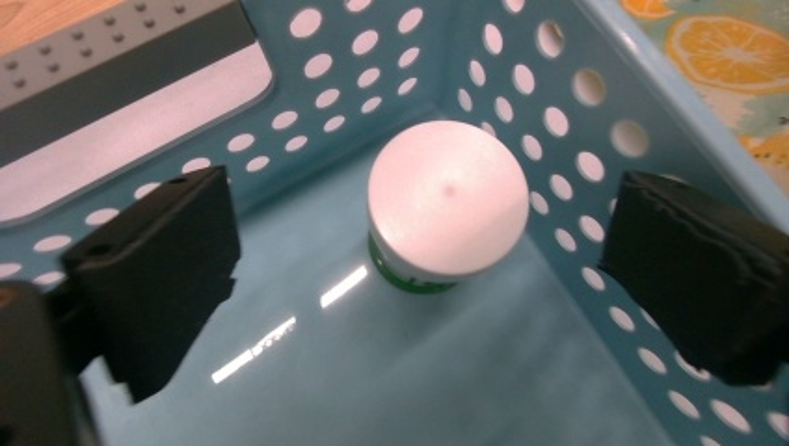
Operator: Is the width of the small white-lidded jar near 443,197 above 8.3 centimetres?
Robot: No
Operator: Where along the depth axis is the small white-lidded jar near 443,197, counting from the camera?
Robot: ~100 millimetres
